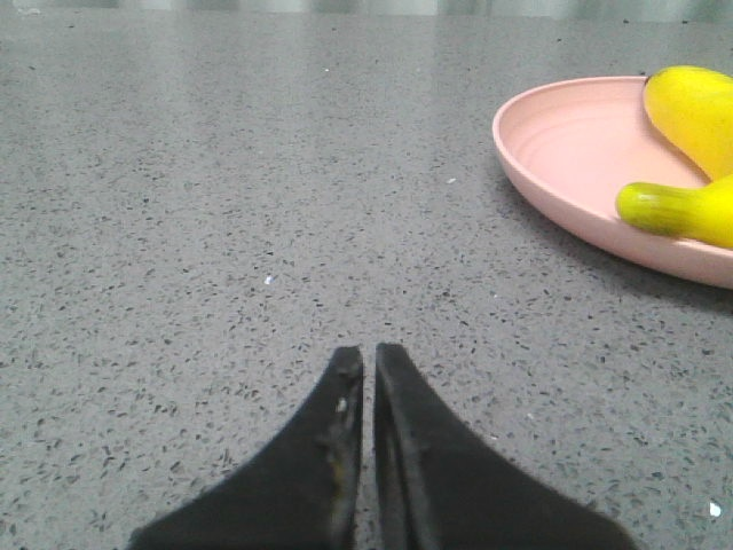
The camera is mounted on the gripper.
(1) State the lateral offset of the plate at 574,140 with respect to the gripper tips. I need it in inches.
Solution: Roughly 4.8 in right for the plate at 574,140.
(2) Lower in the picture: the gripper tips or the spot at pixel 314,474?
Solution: In the picture, the spot at pixel 314,474 appears lower than the gripper tips.
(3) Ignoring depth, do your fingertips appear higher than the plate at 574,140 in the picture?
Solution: No.
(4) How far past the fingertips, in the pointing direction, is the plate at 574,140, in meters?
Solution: The plate at 574,140 is 0.227 m ahead.
